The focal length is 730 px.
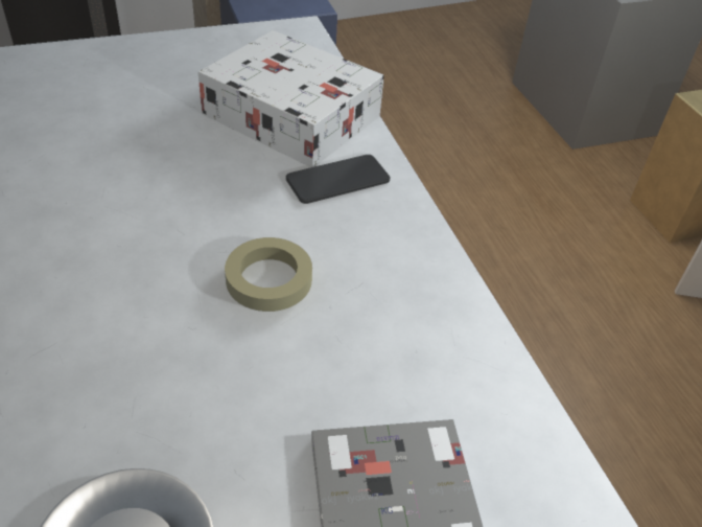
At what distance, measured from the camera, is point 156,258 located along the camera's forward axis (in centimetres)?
98.7

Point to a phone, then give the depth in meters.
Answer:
[336,178], 1.125 meters

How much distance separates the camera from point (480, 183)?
2.603 m

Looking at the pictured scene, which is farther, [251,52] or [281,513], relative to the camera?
[251,52]

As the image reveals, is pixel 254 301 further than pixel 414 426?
Yes

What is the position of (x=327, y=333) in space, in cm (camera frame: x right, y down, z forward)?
(-3.0, 8.7, 91.2)

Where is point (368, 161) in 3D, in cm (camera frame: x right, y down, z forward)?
(2.7, -16.3, 116.1)

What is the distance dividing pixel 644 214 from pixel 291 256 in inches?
74.75

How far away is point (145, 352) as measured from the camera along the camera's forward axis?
34.31 inches

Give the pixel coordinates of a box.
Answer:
(290, 96)

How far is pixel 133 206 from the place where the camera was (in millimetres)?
1061

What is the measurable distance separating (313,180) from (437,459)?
503mm

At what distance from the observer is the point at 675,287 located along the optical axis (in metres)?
2.287

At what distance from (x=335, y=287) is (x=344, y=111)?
0.329 metres

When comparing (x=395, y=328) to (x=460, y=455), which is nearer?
(x=460, y=455)

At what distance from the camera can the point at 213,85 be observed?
118.1 cm

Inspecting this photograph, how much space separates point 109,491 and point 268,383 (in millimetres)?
212

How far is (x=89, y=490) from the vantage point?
2.382 feet

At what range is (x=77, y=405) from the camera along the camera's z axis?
81.3 cm
